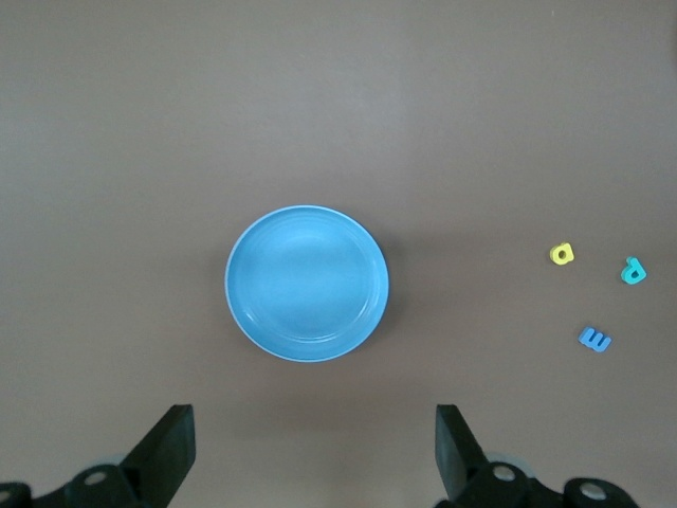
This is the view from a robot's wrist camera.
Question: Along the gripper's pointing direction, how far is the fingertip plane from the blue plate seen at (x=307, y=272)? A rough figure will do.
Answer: 35 centimetres

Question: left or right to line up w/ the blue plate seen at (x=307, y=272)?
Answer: left

